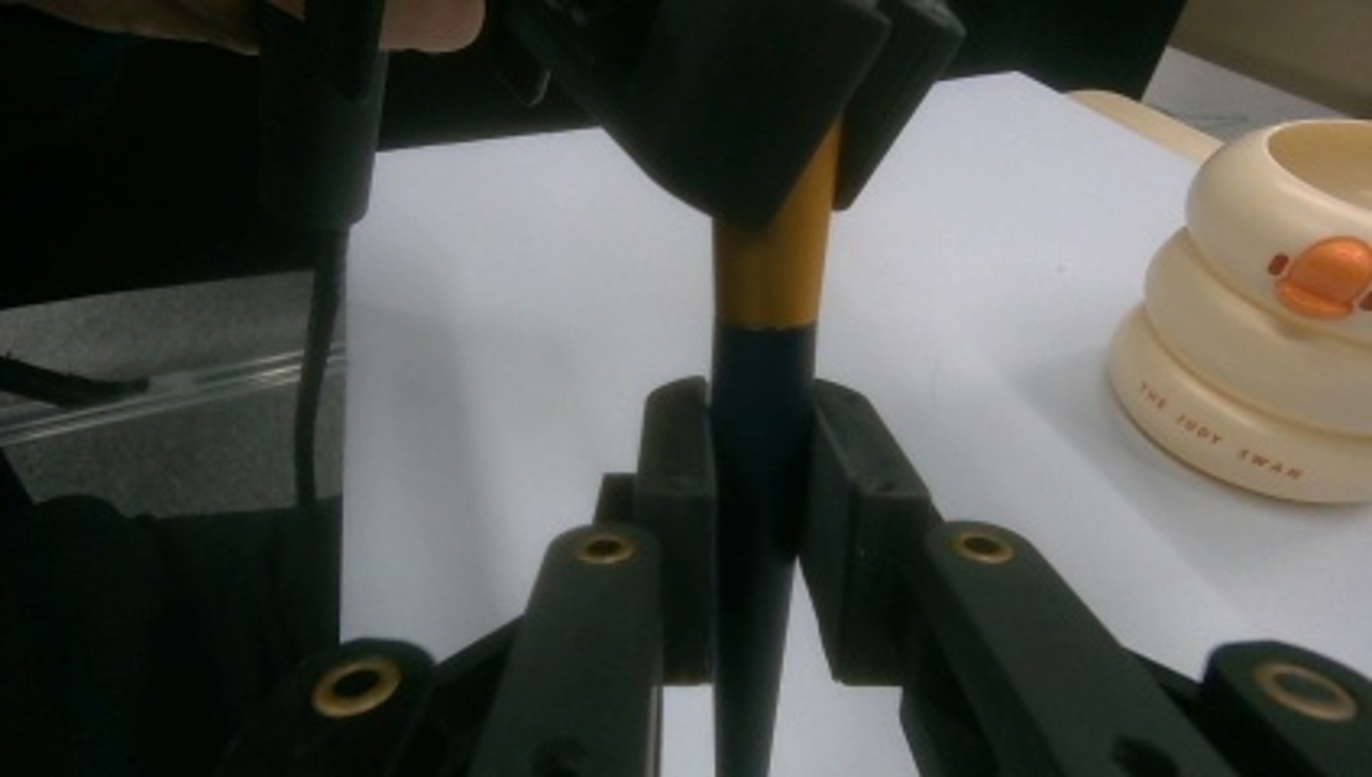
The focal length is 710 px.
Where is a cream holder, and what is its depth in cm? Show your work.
Pixel: (1240, 351)
Opposite edges: (1240, 140), (1240, 484)
Size in pixels = 484 - 140 = 344 px
True size ≈ 11.1 cm
Distance from the camera = focal length × true size / size in pixels = 710 × 11.1 / 344 = 22.9 cm
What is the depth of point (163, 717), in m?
0.234
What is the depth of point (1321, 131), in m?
0.235
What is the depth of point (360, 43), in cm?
12.1
